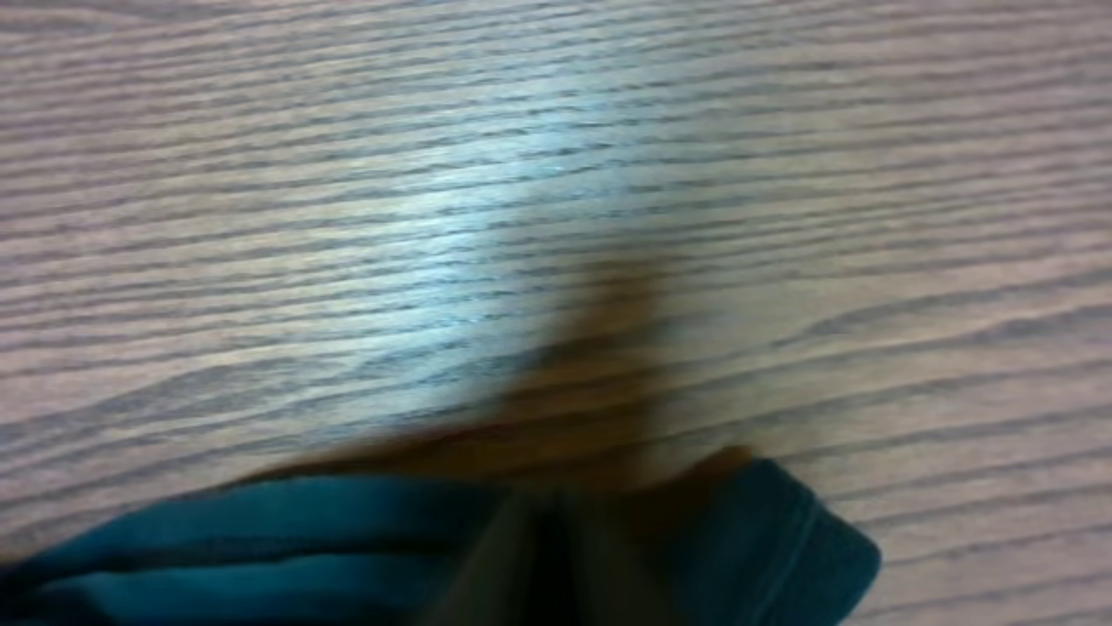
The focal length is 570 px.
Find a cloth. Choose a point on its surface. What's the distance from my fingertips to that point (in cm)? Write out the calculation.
Where the fingertips would meet: pixel (549, 518), depth ≈ 9.5 cm
Cloth: pixel (376, 548), depth ≈ 13.5 cm
Ahead = object depth - fingertip depth = 13.5 - 9.5 = 4.0 cm
Right of the fingertips ≈ -4.2 cm
Down from the fingertips ≈ 2.2 cm
Distance = √(ahead² + right² + down²) = √(4.0² + (-4.2)² + 2.2²) = 6.2 cm
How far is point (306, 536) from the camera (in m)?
0.134
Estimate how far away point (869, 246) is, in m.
0.128
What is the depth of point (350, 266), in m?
0.130
